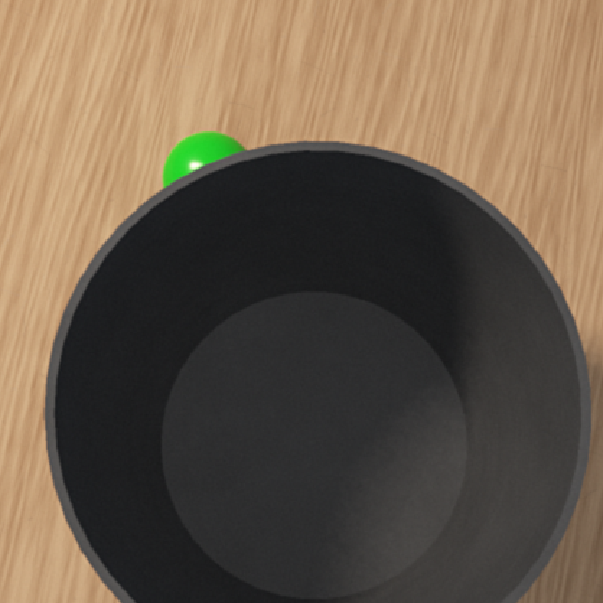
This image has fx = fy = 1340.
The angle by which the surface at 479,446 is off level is 72 deg.
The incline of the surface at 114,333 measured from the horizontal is 83 deg.
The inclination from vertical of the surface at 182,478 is 90 deg.
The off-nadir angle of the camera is 11 deg.
